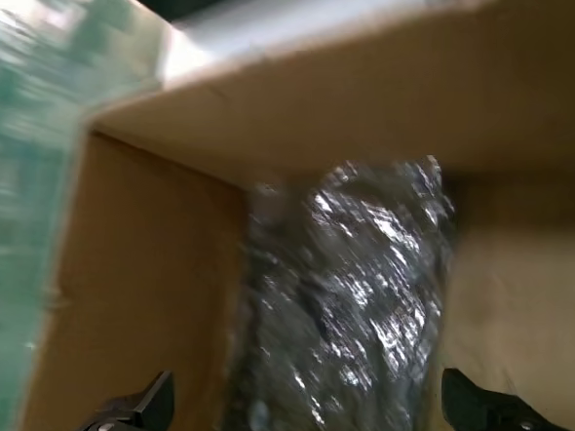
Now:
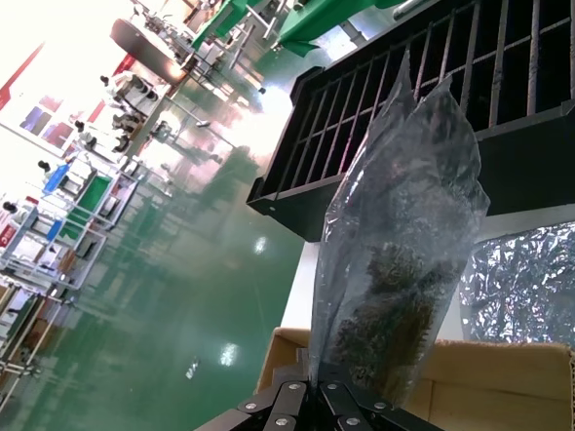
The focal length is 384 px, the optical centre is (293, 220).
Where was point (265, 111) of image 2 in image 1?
out of view
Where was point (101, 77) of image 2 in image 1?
out of view
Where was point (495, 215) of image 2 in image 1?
out of view
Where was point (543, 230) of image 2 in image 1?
out of view
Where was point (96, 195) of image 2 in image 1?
out of view
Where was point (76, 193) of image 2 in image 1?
out of view
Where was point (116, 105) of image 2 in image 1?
out of view
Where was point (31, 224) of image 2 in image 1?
out of view
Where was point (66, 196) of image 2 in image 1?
out of view
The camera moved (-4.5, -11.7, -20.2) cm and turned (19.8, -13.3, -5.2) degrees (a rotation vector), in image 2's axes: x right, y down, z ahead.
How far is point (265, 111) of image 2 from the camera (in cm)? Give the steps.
Same point in image 1: out of view, so can't triangulate
Depth by eye ≈ 400.5 cm
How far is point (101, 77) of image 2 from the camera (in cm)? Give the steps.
Same point in image 1: out of view, so can't triangulate
Depth by eye ≈ 640.1 cm
